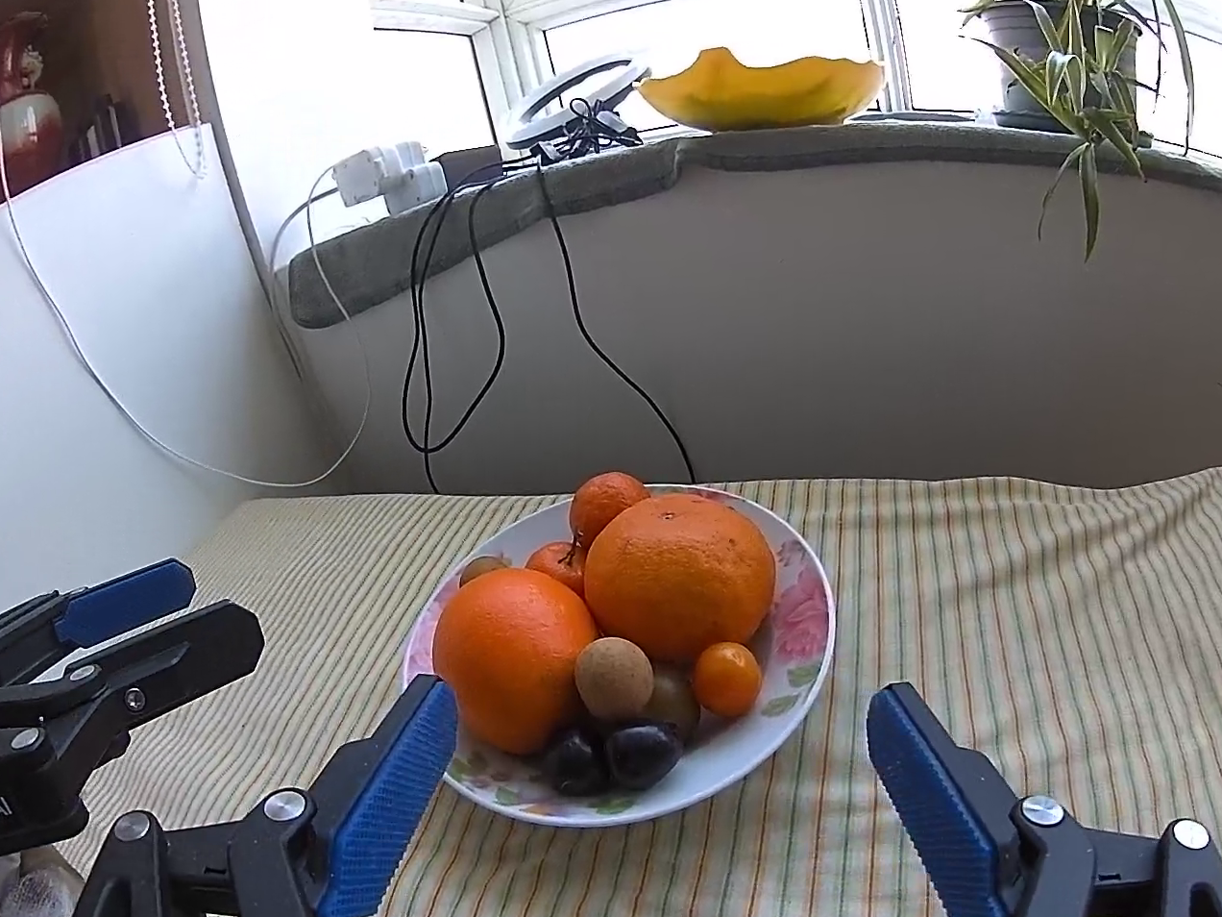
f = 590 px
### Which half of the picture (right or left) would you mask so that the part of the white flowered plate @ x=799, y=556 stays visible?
Left

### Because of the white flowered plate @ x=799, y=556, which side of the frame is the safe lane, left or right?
Left

